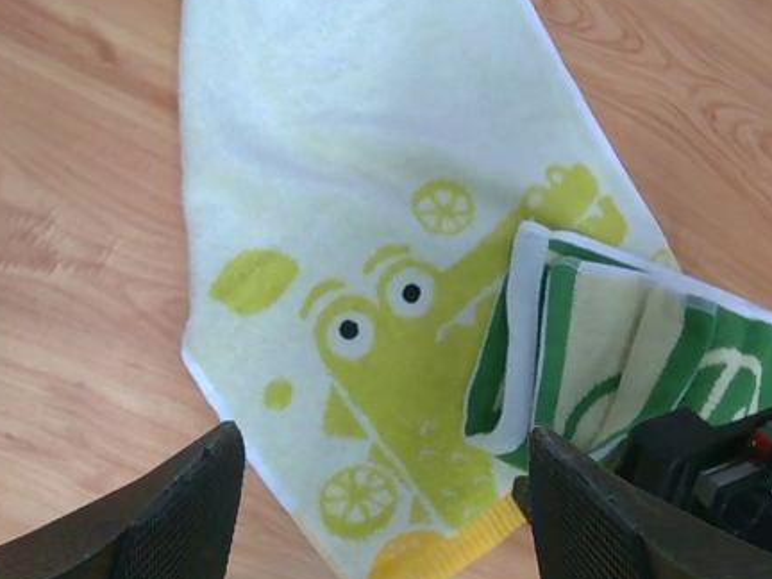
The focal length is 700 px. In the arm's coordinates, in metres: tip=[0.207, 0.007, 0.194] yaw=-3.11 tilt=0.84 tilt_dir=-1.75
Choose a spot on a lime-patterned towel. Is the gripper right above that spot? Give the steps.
Lime-patterned towel: pixel (604, 342)
Where the gripper would land: (297, 378)
Gap right in the image ≈ 0.148 m
Gap up in the image ≈ 0.018 m
Image right, in the arm's axes = (cos(yaw), sin(yaw)) = (cos(-3.11), sin(-3.11)) = (-1.000, -0.032)
Image up, in the arm's axes = (-sin(yaw), cos(yaw)) = (0.032, -1.000)
Move = gap right × image right + gap up × image up = 0.148 × (-1.000, -0.032) + 0.018 × (0.032, -1.000) = (-0.147, -0.023) m
Goal = tip + move = (0.207, 0.007) + (-0.147, -0.023) = (0.060, -0.016) m
Length of the move = √((-0.147)² + (-0.023)²) = 0.149 m
Lined up (within 0.02 m)? 0.149 ≥ 0.02, so no
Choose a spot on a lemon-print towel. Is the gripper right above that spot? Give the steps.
Lemon-print towel: pixel (386, 113)
Where the gripper would land: (297, 378)
Gap right in the image ≈ 0.041 m
Gap up in the image ≈ 0.126 m
Image right, in the arm's axes = (cos(yaw), sin(yaw)) = (cos(-3.11), sin(-3.11)) = (-1.000, -0.032)
Image up, in the arm's axes = (-sin(yaw), cos(yaw)) = (0.032, -1.000)
Move = gap right × image right + gap up × image up = 0.041 × (-1.000, -0.032) + 0.126 × (0.032, -1.000) = (-0.037, -0.127) m
Goal = tip + move = (0.207, 0.007) + (-0.037, -0.127) = (0.170, -0.120) m
Length of the move = √((-0.037)² + (-0.127)²) = 0.132 m
Lined up (within 0.02 m)? 0.132 ≥ 0.02, so no
